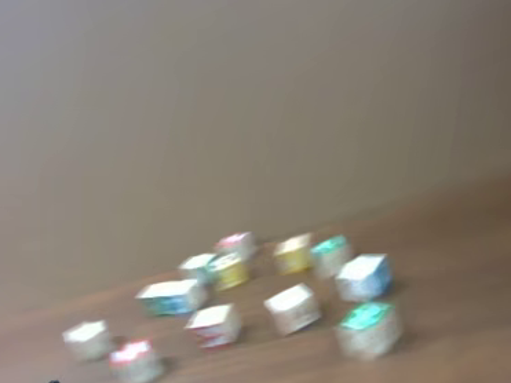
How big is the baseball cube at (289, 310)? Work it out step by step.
Actual size ≈ 4.4 cm
Opposite edges: (274, 319), (314, 298)
Size in pixels = √((314 − 274)² + (319 − 298)²) = 45 px
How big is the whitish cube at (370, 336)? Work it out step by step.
Actual size ≈ 4.2 cm
Opposite edges: (357, 308), (380, 355)
Size in pixels = √((380 − 357)² + (355 − 308)²) = 52 px
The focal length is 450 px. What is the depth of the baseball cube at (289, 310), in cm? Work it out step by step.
Distance from the camera = focal length × actual size / size in pixels = 450 × 4.4 / 45 = 44.0 cm
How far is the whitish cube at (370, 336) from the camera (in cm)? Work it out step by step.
Distance from the camera = focal length × actual size / size in pixels = 450 × 4.2 / 52 = 36.3 cm
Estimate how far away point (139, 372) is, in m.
0.44
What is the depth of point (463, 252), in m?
0.46
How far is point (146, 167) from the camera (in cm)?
61.0
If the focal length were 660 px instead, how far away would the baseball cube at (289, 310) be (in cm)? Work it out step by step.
Distance from the camera = focal length × actual size / size in pixels = 660 × 4.4 / 45 = 64.5 cm
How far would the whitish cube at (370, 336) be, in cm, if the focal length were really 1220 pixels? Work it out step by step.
Distance from the camera = focal length × actual size / size in pixels = 1220 × 4.2 / 52 = 98.5 cm
